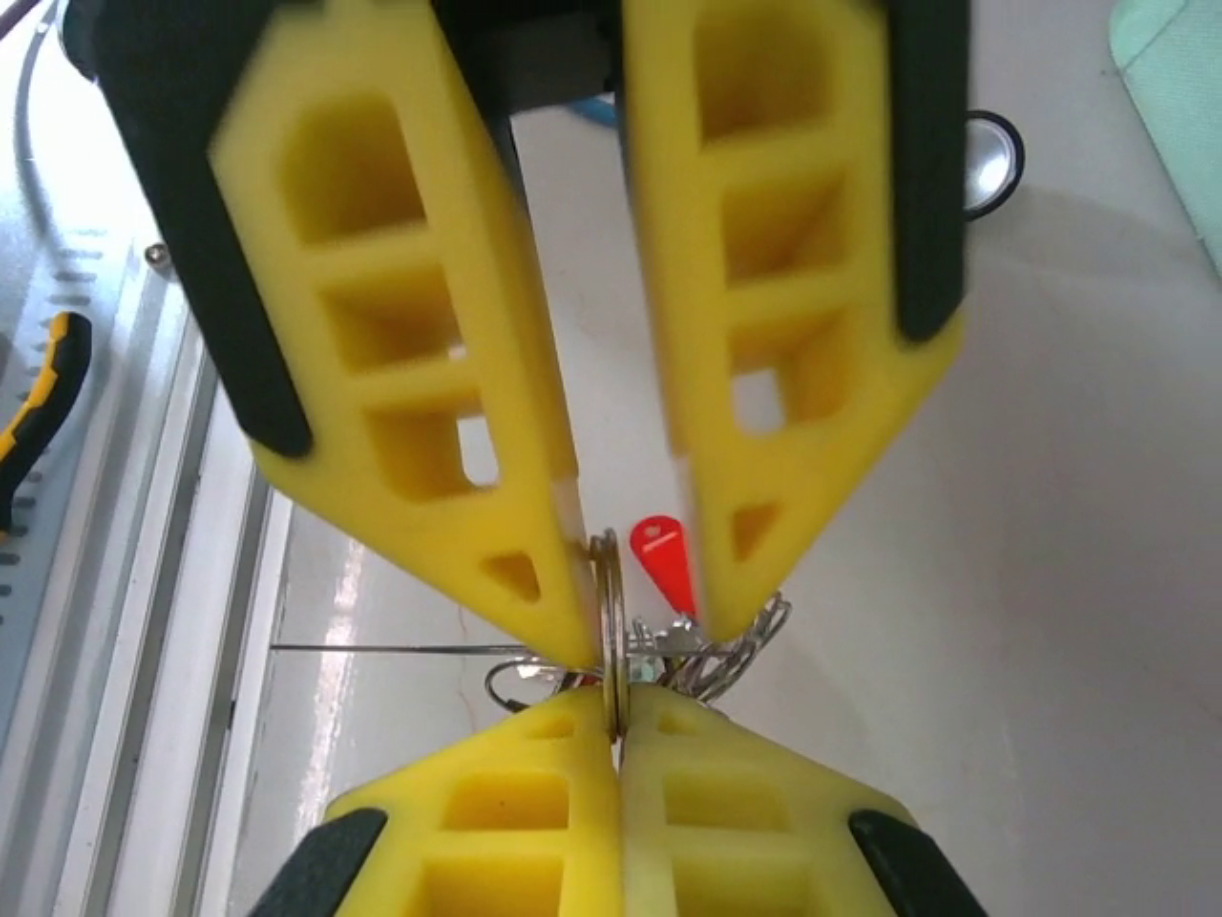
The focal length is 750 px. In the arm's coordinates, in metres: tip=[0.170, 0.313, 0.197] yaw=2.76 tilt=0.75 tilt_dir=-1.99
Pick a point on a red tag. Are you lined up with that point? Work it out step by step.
Red tag: pixel (659, 545)
Where the gripper would land, going straight down: (595, 692)
Gap right in the picture ≈ 0.024 m
Gap up in the picture ≈ 0.053 m
Picture right, in the arm's axes = (cos(yaw), sin(yaw)) = (cos(2.76), sin(2.76)) = (-0.928, 0.372)
Picture up, in the arm's axes = (-sin(yaw), cos(yaw)) = (-0.372, -0.928)
Move = gap right × picture right + gap up × picture up = 0.024 × (-0.928, 0.372) + 0.053 × (-0.372, -0.928) = (-0.042, -0.040) m
Target = tip + move = (0.170, 0.313) + (-0.042, -0.040) = (0.128, 0.273) m
Length of the move = √((-0.042)² + (-0.040)²) = 0.058 m
Lined up (within 0.02 m)? 0.058 ≥ 0.02, so no
